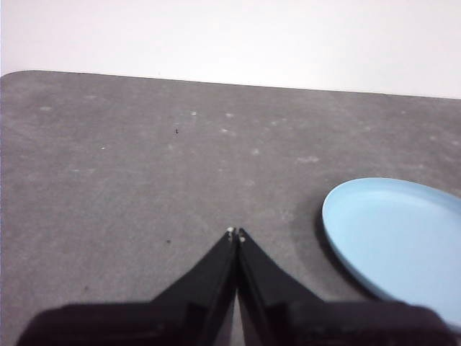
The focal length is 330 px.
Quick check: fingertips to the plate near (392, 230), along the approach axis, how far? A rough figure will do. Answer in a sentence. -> The approach-axis offset between the TCP and the plate near (392, 230) is 8in.
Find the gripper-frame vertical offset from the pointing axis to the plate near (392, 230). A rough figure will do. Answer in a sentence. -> In the gripper's frame, the vertical correction needed to align with the plate near (392, 230) is 4in down.
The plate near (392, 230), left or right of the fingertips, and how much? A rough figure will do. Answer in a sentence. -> The side offset from the fingertips to the plate near (392, 230) works out to 7in to the right.
